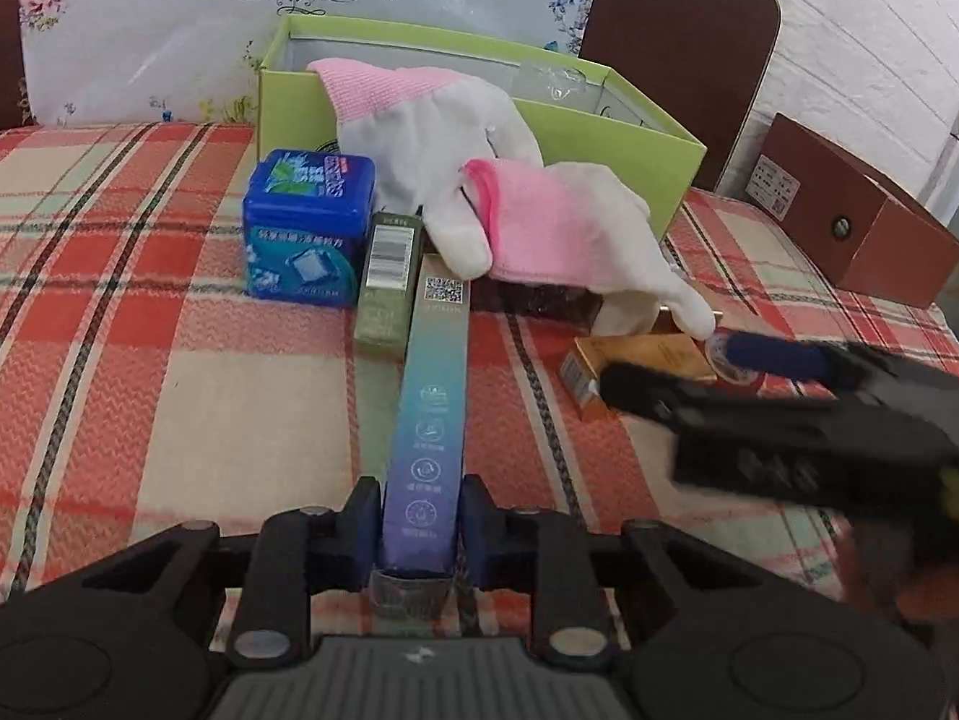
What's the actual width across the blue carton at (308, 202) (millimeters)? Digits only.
53
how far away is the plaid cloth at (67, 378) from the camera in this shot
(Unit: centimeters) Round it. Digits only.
19
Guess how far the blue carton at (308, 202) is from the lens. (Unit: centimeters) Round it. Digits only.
21
